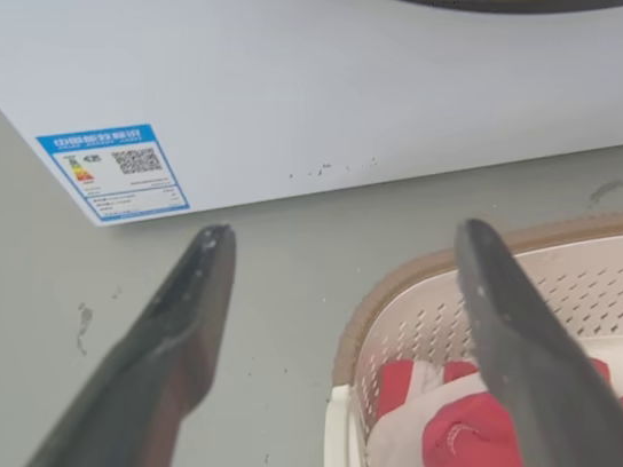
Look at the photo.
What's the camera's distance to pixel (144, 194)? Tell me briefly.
About 44.6 centimeters.

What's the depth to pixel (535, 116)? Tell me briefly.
Roughly 42.1 centimeters from the viewpoint.

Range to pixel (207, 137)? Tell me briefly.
Pixel (207, 137) sits about 39.3 centimeters away.

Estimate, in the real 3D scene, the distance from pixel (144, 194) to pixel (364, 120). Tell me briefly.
Around 18.0 centimeters, point to point.

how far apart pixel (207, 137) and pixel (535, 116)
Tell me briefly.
About 24.8 centimeters, straight-line.

